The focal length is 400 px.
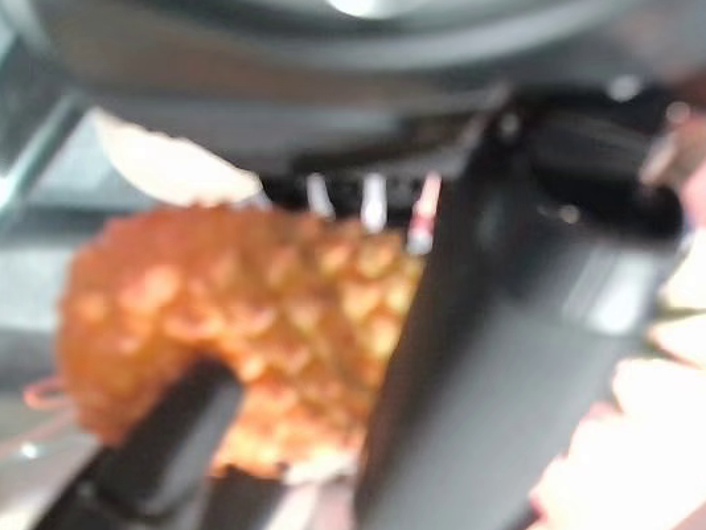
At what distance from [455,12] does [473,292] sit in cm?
3.4

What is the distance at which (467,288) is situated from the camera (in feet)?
0.19

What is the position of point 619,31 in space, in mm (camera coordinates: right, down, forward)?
(28, -24, 43)

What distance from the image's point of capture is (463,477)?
75 millimetres

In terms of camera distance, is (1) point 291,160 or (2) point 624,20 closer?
(2) point 624,20

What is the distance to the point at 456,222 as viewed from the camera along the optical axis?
6.3cm

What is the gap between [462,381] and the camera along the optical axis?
0.06 metres

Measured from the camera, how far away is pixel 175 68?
0.05m

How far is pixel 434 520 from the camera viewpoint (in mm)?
85

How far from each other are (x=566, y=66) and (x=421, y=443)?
0.07 m

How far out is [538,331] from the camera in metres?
0.05

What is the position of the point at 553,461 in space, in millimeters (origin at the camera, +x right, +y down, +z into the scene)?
(39, 38, 73)

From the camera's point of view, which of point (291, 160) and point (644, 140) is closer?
point (644, 140)

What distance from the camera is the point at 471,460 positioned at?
2.83 inches

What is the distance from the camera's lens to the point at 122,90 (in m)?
0.06

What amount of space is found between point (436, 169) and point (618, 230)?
3.2cm

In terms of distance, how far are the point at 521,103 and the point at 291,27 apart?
29 millimetres

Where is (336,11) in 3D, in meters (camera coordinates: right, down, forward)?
(-0.002, -0.027, 0.046)

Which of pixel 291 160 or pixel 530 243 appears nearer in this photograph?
pixel 530 243

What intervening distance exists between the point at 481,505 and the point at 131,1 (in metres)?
0.10

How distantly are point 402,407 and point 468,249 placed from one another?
36 millimetres
